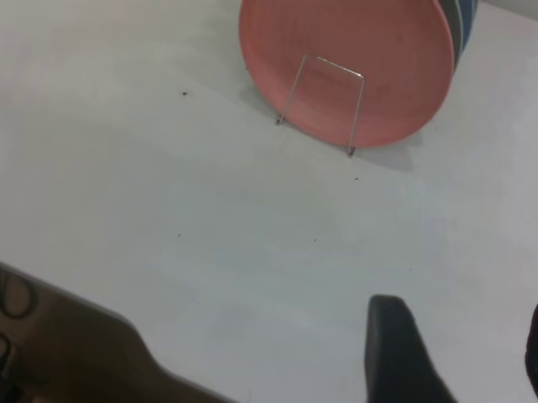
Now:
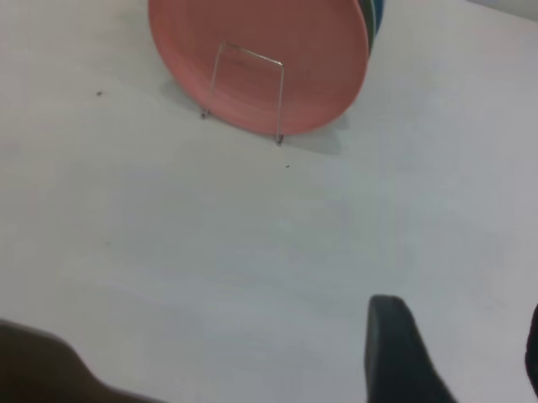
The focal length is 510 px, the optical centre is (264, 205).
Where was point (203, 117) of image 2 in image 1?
[277, 123]
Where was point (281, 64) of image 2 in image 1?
[361, 76]
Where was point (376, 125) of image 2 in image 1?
[451, 145]
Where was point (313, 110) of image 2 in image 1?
[388, 124]
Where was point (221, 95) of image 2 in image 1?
[298, 103]
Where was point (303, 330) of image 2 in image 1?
[359, 342]
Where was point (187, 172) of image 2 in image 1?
[258, 175]
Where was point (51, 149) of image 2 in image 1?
[135, 141]
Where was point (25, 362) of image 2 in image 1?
[93, 338]
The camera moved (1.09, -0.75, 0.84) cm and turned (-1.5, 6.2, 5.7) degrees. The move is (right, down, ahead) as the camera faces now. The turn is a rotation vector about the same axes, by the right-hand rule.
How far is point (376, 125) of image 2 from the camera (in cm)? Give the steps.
Match in image 1: (451, 145)
Lens distortion: small
With the camera's turn undone = (451, 145) rotated by (1.5, -6.2, -5.7) degrees = (384, 118)
Shift in x = 384 - 376 = 8 px, too small to triangulate
Depth by eye: about 56.0 cm
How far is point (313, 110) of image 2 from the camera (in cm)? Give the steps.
Match in image 1: (388, 124)
Lens distortion: small
With the camera's turn undone = (388, 124) rotated by (1.5, -6.2, -5.7) degrees = (322, 103)
Shift in x = 322 - 313 = 9 px, too small to triangulate
Depth by eye: about 50.9 cm
